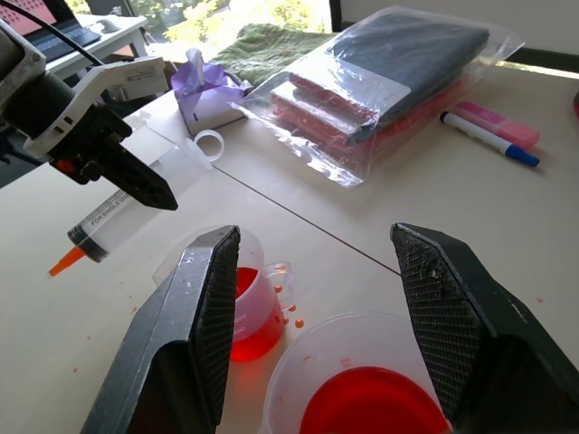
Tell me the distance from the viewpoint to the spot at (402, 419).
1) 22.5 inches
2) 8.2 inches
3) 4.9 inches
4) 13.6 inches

2

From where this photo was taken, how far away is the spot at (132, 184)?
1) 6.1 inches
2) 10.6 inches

2

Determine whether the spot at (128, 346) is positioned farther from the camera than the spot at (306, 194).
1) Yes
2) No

2

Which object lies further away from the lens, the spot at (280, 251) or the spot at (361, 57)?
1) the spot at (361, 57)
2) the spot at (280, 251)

1

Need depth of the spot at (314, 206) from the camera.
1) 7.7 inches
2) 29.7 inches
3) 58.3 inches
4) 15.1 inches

4

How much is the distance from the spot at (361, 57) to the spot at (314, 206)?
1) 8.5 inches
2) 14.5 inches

1

